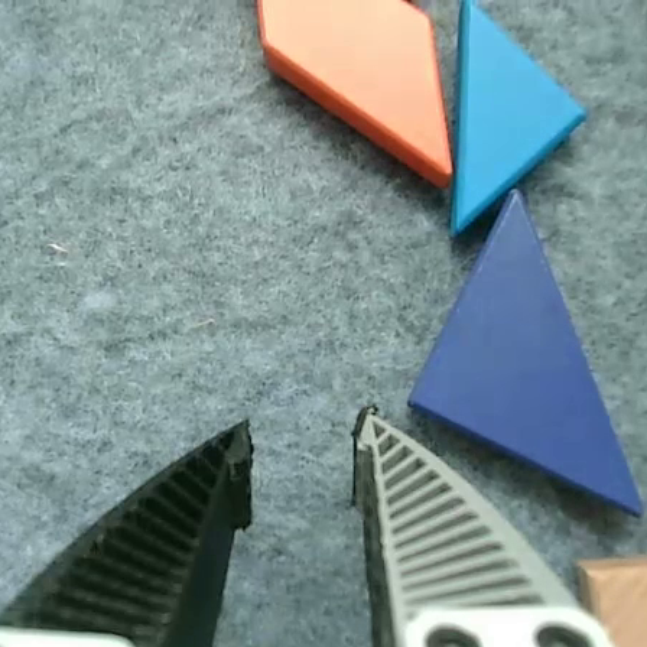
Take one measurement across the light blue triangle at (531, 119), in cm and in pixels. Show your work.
Physical size ≈ 2.3 cm
Endpoints: (458, 117), (581, 122)
Size in the image = √((581 − 458)² + (122 − 117)²) = 123 px
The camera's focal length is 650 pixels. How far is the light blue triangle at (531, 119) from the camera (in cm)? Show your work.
Distance = focal length × physical size ÷ size in the image = 650 × 2.3 ÷ 123 = 12.2 cm
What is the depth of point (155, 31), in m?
0.151
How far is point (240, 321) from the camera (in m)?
0.142
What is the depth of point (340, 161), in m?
0.143
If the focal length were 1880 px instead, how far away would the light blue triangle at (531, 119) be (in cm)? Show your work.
Distance = focal length × physical size ÷ size in the image = 1880 × 2.3 ÷ 123 = 35.2 cm
